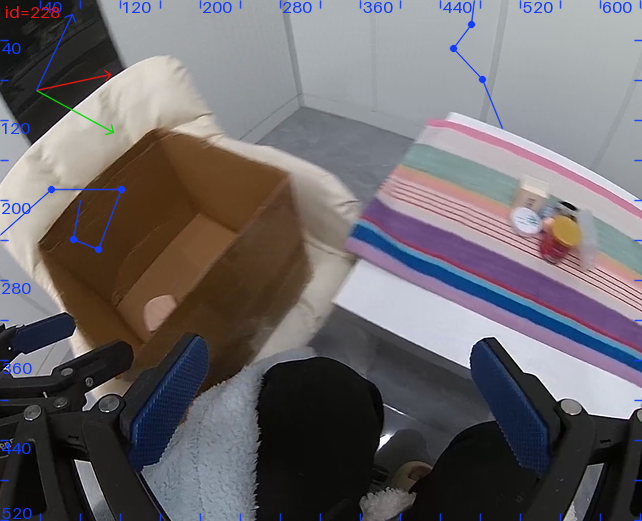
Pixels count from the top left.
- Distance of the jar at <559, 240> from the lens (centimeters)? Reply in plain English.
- In camera coordinates, the jar at <559, 240> has a depth of 36.7 centimeters.
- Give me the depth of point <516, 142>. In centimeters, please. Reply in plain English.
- The distance between the lens and point <516, 142> is 56.3 centimeters.
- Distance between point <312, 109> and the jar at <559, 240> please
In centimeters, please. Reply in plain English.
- Straight-line distance, point <312, 109> to the jar at <559, 240>: 138.9 centimeters.
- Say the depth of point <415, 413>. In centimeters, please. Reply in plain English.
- The z-distance from the camera to point <415, 413> is 75.0 centimeters.
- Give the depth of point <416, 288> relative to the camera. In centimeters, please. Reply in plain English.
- The range from the camera to point <416, 288> is 42.6 centimeters.
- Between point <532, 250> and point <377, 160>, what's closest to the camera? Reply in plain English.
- For point <532, 250> versus point <377, 160>, closer to the camera is point <532, 250>.
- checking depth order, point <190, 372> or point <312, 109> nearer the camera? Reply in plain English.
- In the depth comparison of point <190, 372> and point <312, 109>, the closer one is point <190, 372>.
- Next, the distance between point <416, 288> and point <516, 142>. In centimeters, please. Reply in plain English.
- The real-world distance between point <416, 288> and point <516, 142> is approximately 44.3 centimeters.
